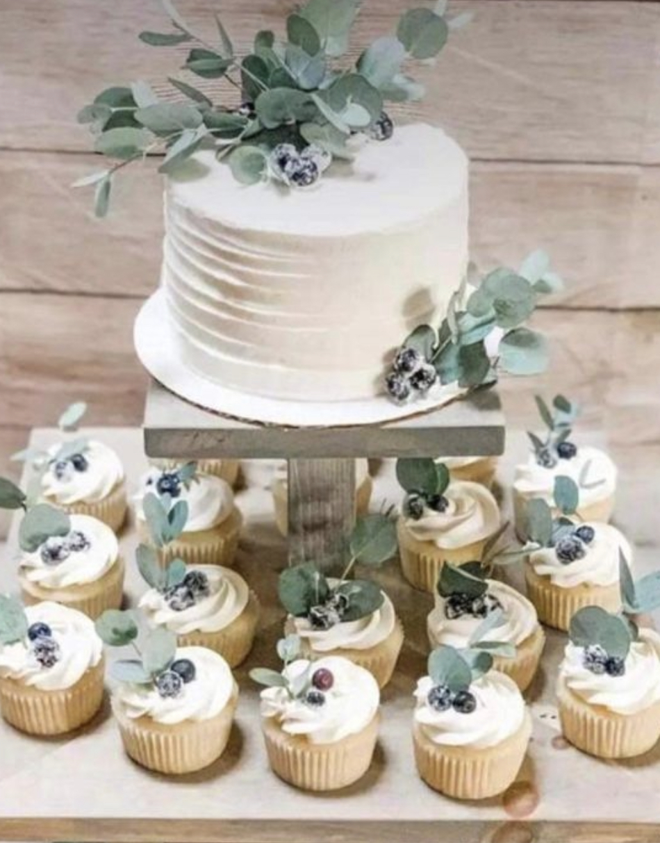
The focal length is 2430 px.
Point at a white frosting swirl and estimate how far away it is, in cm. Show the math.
Location: (190, 696)
Endpoints: (121, 711), (233, 677)
Span in the image = sqrt((233 - 121)**2 + (711 - 677)**2) = 117 px
True span ~ 7.5 cm
Depth = focal length * true span / span in the image = 2430 * 7.5 / 117 = 155.8 cm
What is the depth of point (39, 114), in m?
1.843
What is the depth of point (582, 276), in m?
1.923
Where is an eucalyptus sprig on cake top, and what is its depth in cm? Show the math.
Location: (478, 333)
Endpoints: (390, 396), (557, 276)
Span in the image = sqrt((557 - 390)**2 + (396 - 276)**2) = 206 px
True span ~ 13.0 cm
Depth = focal length * true span / span in the image = 2430 * 13.0 / 206 = 153.3 cm
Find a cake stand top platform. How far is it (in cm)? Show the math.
Location: (362, 441)
Endpoints: (144, 434), (503, 434)
Span in the image = 503 - 144 = 359 px
True span ~ 22.6 cm
Depth = focal length * true span / span in the image = 2430 * 22.6 / 359 = 153.0 cm
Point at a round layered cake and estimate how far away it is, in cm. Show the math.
Location: (313, 266)
Endpoints: (172, 327), (465, 203)
Span in the image = sqrt((465 - 172)**2 + (327 - 203)**2) = 318 px
True span ~ 19.8 cm
Depth = focal length * true span / span in the image = 2430 * 19.8 / 318 = 151.3 cm
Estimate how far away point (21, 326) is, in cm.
195.9
